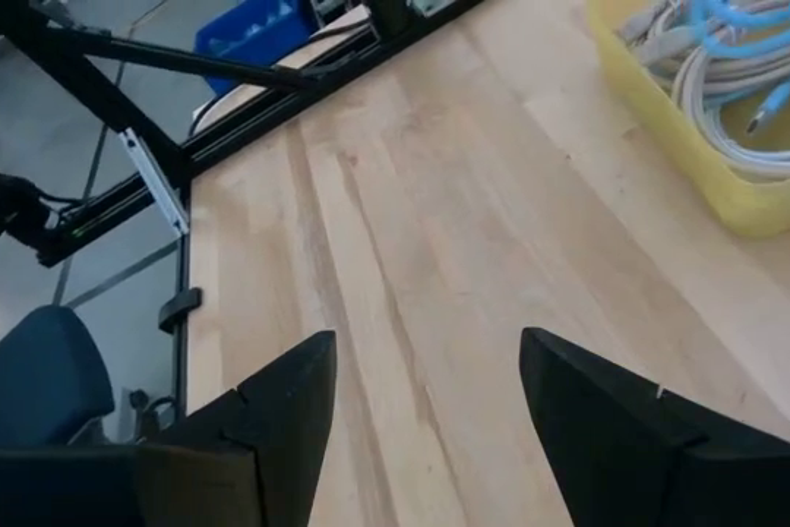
Left/right offset of the yellow tray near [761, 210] with respect to the end effector in centimetres? Leave out the unit. Count right as positive. Answer: 22.7
Project the fingertip-to-yellow tray vector onto the approach axis: how long is it in centimetres? Leave out the unit. Answer: 19.2
